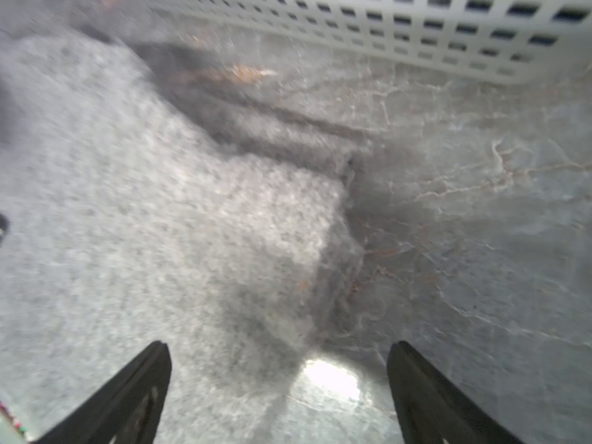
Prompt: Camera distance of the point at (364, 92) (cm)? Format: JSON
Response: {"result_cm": 14.3}

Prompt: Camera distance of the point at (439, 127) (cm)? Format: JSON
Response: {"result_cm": 13.4}

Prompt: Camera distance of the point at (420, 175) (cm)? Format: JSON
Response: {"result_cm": 13.4}

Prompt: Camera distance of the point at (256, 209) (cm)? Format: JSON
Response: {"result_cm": 14.8}

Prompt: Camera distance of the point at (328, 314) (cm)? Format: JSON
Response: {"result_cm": 14.0}

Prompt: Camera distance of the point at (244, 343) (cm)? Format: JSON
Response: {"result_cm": 14.9}

